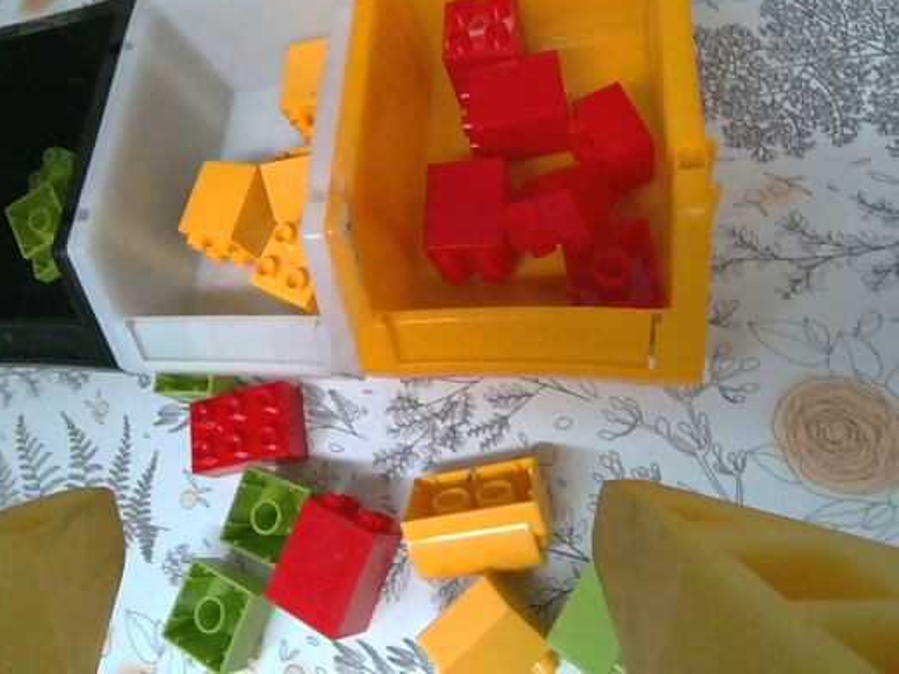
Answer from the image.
Prompt: Could the gripper sweep through the whole right half of the photo and hit the lime green brick at (215, 622)?
Response: No

Prompt: Sweeping your eyes across this photo in one direction, from which side, left or right, should you start so that the lime green brick at (215, 622) is seen before the orange lego at (477, 518)?
Response: Left

Prompt: Picture a shutter sliding up over the image from the bottom. Which gets covered first: the lime green brick at (215, 622) or the orange lego at (477, 518)?
Response: The lime green brick

